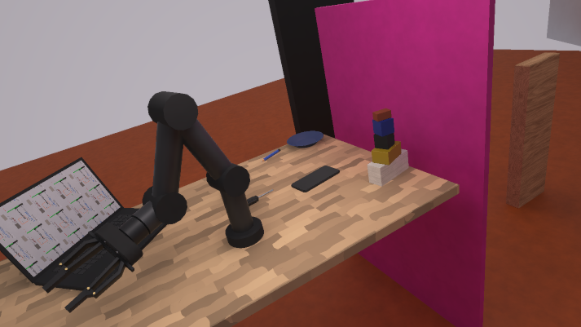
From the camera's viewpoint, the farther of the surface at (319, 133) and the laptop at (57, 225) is the surface at (319, 133).
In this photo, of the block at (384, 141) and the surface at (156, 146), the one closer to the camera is the surface at (156, 146).
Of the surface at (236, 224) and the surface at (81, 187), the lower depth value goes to the surface at (236, 224).
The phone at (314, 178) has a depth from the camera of 114 cm.
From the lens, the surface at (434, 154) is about 113 cm away.
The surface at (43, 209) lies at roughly 102 cm from the camera.
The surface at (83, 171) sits 116 cm from the camera.
